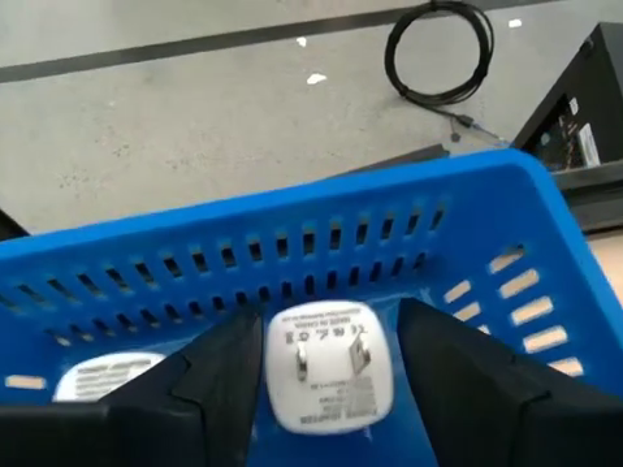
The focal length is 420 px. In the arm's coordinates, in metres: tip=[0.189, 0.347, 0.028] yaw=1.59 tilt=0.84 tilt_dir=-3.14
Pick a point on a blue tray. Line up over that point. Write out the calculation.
Blue tray: at (259, 234)
Spot straight below the gripper: (328, 311)
Gap right in the image ~ -0.017 m
Gap up in the image ~ 0.014 m
Image right, in the arm's axes = (cos(yaw), sin(yaw)) = (cos(1.59), sin(1.59)) = (-0.019, 1.000)
Image up, in the arm's axes = (-sin(yaw), cos(yaw)) = (-1.000, -0.019)
Move = gap right * image right + gap up * image up = -0.017 * (-0.019, 1.000) + 0.014 * (-1.000, -0.019) = (-0.014, -0.017) m
Target = tip + move = (0.189, 0.347) + (-0.014, -0.017) = (0.175, 0.330) m
Distance to move = sqrt((-0.014)**2 + (-0.017)**2) = 0.022 m
Lined up to begin with (within 0.02 m)? 0.022 >= 0.02, so no
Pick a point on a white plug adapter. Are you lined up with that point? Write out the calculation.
White plug adapter: at (318, 364)
Spot straight below the gripper: (328, 311)
Gap right in the image ~ -0.003 m
Gap up in the image ~ -0.014 m
Image right, in the arm's axes = (cos(yaw), sin(yaw)) = (cos(1.59), sin(1.59)) = (-0.019, 1.000)
Image up, in the arm's axes = (-sin(yaw), cos(yaw)) = (-1.000, -0.019)
Move = gap right * image right + gap up * image up = -0.003 * (-0.019, 1.000) + (-0.014) * (-1.000, -0.019) = (0.014, -0.003) m
Target = tip + move = (0.189, 0.347) + (0.014, -0.003) = (0.203, 0.344) m
Distance to move = sqrt(0.014**2 + (-0.003)**2) = 0.014 m
Lined up (within 0.02 m)? 0.014 < 0.02, so yes
